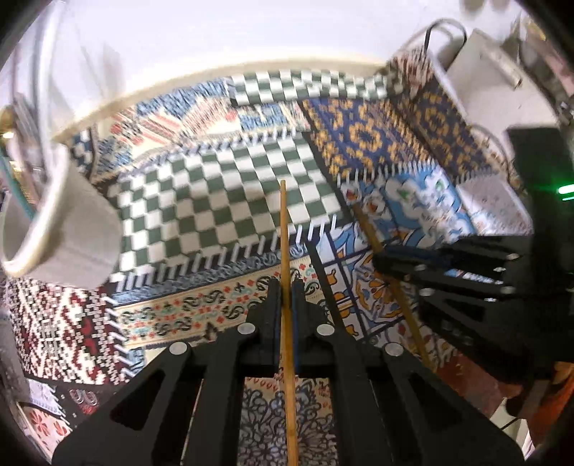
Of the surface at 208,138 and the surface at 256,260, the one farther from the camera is the surface at 208,138.
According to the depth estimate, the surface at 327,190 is 18.8 cm from the camera.
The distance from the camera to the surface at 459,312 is 7.5 cm.
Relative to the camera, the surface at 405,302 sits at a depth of 16.2 cm.
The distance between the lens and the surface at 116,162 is 17.2 cm.
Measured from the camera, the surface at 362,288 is 16.3 cm away.
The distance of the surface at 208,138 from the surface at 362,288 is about 19.5 cm.
